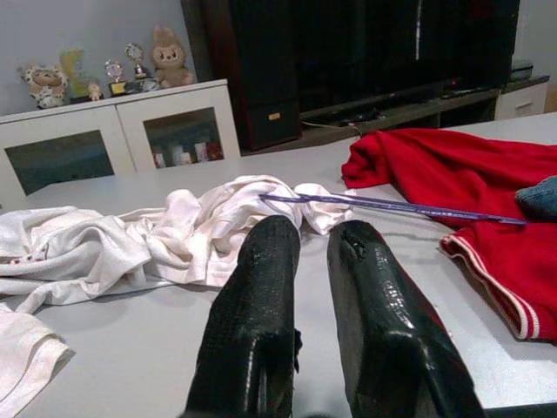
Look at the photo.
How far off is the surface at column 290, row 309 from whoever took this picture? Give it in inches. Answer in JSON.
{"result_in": 2.5}
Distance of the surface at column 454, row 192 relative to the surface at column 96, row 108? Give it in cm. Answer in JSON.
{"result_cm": 106.3}
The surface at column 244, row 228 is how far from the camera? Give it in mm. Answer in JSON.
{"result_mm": 360}
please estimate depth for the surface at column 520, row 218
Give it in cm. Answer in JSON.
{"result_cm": 36.6}
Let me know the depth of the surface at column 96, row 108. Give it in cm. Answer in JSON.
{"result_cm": 108.6}
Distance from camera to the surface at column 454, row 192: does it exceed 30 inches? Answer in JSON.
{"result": false}
